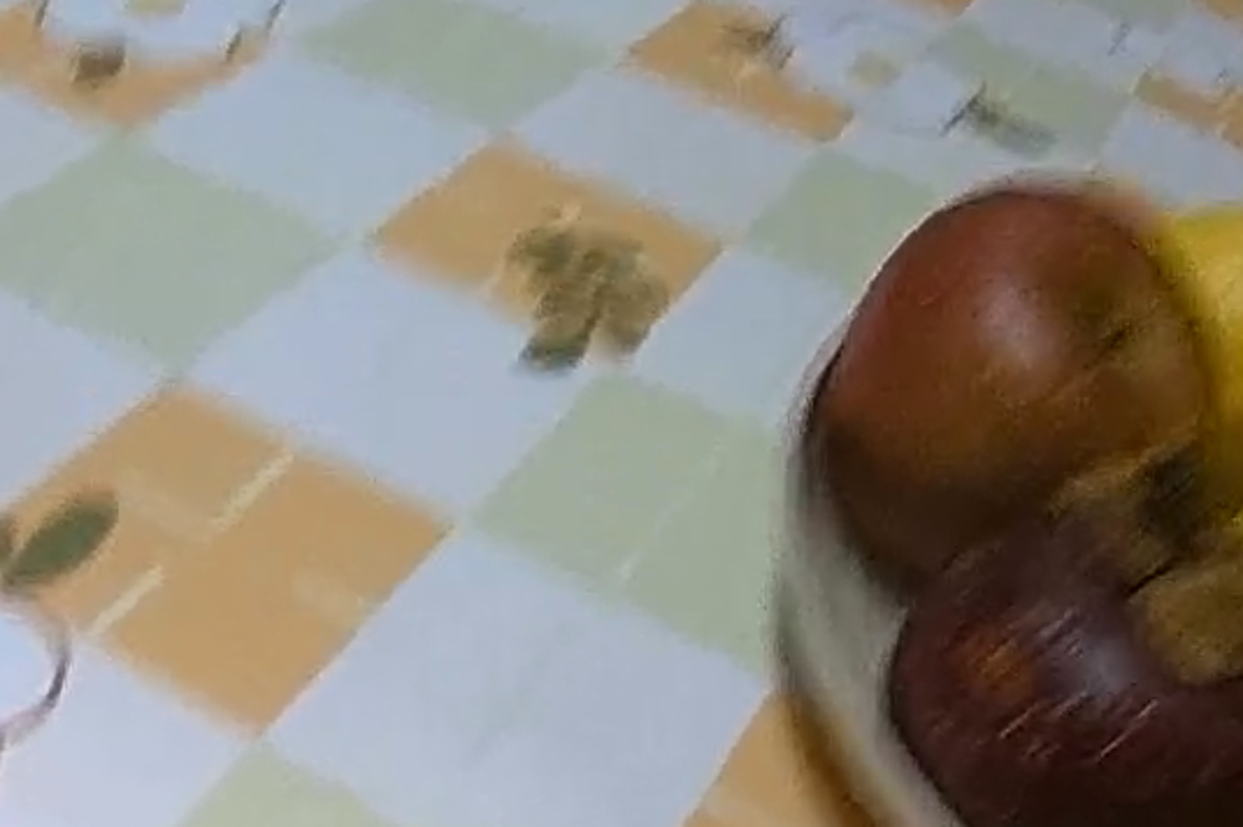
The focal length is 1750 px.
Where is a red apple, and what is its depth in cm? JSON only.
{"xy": [1025, 342], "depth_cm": 24.7}
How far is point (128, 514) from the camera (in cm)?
26.1
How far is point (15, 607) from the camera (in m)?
0.242
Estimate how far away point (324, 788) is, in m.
0.232
